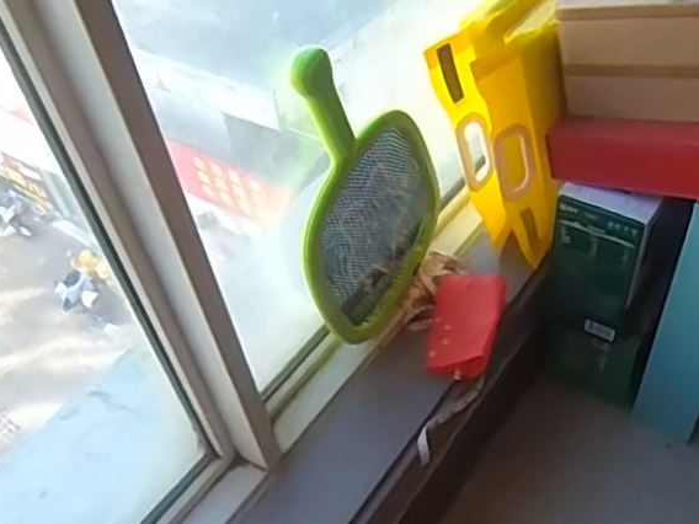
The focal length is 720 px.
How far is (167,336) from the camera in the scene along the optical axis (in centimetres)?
60.6

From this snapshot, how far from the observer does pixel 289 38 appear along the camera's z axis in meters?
0.621

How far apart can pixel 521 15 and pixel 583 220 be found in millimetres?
248

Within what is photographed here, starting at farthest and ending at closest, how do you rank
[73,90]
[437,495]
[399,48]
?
[437,495] → [399,48] → [73,90]

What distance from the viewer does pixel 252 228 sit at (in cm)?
68.0

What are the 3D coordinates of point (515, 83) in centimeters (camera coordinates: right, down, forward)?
(18.7, -20.3, 80.3)

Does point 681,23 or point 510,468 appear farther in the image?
point 510,468

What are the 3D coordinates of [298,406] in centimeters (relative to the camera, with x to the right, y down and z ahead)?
(-5.6, 15.9, 78.9)

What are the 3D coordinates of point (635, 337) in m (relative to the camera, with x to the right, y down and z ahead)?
(0.377, 0.100, 0.927)

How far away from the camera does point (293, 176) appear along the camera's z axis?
0.694m

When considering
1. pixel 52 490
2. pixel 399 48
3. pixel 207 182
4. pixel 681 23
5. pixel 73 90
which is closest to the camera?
pixel 73 90

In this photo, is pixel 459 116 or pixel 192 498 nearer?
pixel 192 498

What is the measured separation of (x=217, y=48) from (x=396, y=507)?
0.497 metres

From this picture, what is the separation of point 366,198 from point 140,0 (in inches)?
13.41

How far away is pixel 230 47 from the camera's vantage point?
1.846ft

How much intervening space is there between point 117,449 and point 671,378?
677 mm

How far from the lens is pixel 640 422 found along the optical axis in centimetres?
99.1

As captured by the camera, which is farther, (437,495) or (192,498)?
(437,495)

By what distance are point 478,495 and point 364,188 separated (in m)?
0.476

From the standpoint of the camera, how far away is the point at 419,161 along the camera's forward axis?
82.1 cm

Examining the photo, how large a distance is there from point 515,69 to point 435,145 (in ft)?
0.568

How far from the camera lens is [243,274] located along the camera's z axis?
0.693 meters

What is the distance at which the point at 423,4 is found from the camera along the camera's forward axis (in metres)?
0.838
